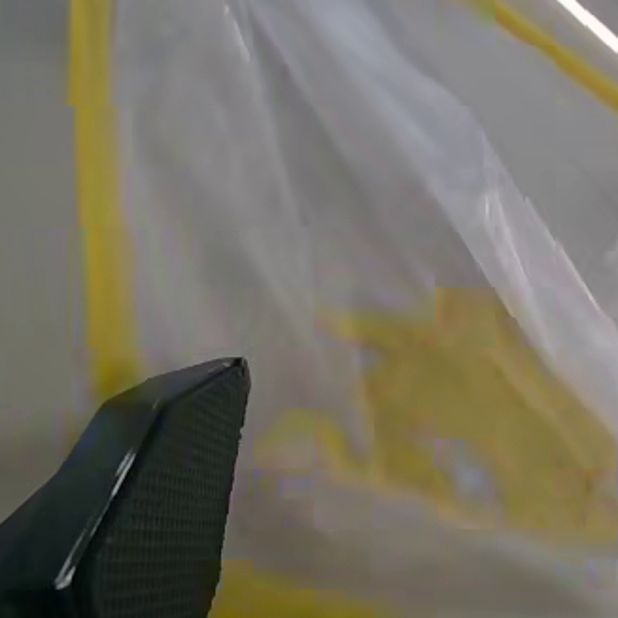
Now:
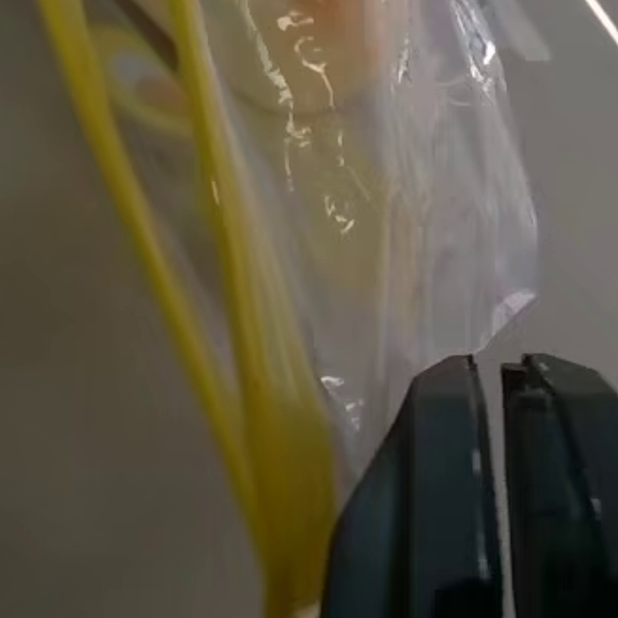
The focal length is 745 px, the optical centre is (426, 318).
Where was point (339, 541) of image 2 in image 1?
on the gripper
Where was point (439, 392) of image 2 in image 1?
on the gripper
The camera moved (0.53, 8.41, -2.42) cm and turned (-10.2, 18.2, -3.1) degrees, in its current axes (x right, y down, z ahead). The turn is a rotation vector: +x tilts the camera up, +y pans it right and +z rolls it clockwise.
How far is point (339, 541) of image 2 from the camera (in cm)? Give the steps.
Same point in image 1: it moves with the camera, so can't triangulate
Estimated depth ≈ 6.6 cm
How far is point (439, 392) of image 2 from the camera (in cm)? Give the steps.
Same point in image 1: it moves with the camera, so can't triangulate
Estimated depth ≈ 8.1 cm
